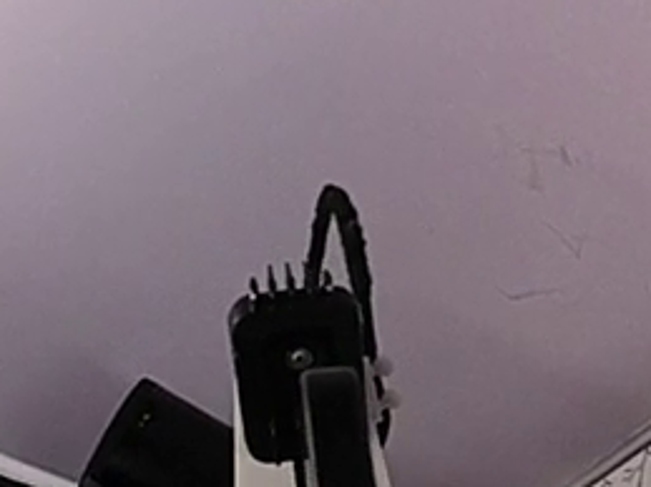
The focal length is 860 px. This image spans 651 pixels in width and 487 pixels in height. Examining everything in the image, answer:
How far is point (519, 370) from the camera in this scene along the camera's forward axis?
2.144ft

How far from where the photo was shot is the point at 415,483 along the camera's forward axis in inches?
26.66

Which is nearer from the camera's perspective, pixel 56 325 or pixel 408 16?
pixel 408 16

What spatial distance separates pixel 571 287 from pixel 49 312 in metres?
0.392

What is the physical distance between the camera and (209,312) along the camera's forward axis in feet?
2.009

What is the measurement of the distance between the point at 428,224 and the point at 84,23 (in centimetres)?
27.8

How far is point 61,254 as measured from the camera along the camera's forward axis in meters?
0.591

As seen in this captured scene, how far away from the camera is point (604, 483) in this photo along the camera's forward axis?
0.590 m

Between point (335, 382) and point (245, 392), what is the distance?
0.129 meters

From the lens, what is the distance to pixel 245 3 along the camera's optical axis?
1.806ft

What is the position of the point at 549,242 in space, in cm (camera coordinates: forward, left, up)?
(62.3, -16.6, 0.1)

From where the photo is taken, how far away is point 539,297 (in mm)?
636

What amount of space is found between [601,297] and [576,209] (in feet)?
0.253

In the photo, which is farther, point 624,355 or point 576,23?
point 624,355

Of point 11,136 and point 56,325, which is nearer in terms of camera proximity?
point 11,136

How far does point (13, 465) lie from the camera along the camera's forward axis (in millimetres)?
422

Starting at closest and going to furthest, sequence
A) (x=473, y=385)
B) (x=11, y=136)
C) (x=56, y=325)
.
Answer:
(x=11, y=136) → (x=56, y=325) → (x=473, y=385)

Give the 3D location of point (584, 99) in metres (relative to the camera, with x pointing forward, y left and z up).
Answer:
(0.591, -0.185, 0.105)

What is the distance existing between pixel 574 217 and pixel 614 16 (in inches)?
5.99

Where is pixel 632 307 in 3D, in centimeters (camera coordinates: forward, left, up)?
(64.6, -24.2, -5.0)

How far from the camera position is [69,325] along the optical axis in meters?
0.606

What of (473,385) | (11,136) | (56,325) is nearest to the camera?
(11,136)

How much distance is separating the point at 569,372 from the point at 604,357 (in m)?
0.032
